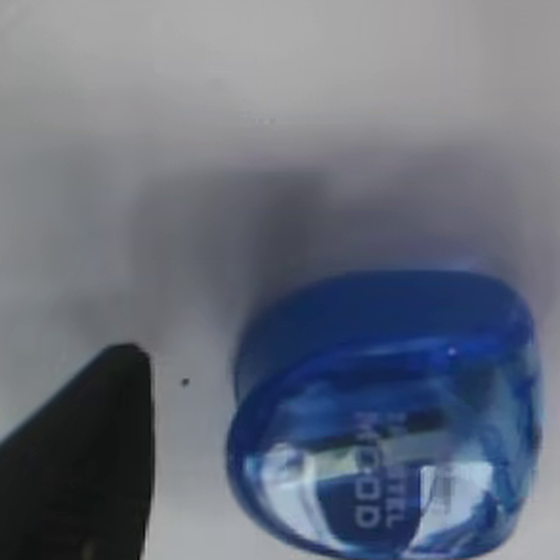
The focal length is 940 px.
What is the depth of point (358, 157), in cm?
11.8
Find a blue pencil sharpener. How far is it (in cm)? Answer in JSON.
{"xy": [383, 434], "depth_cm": 11.4}
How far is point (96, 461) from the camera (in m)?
0.096
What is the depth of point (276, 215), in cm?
12.1
